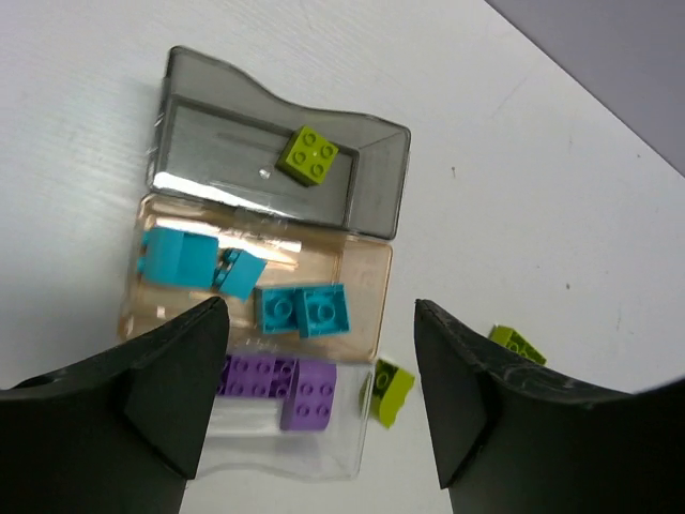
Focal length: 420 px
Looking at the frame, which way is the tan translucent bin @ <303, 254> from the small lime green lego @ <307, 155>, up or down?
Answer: Down.
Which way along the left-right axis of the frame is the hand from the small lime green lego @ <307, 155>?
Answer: Right.
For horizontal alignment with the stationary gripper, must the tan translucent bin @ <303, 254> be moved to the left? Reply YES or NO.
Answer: NO.
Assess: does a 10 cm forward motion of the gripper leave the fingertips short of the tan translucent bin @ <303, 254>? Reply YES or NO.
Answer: YES.
